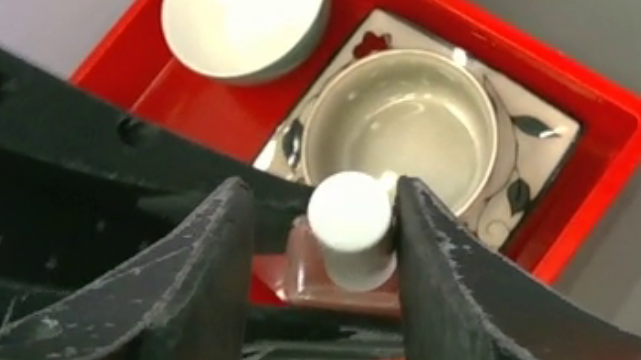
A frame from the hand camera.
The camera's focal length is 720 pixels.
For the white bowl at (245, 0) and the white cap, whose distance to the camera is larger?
white bowl
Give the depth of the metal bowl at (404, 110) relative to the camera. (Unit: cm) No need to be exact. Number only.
58
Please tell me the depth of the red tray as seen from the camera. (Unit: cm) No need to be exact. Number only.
68
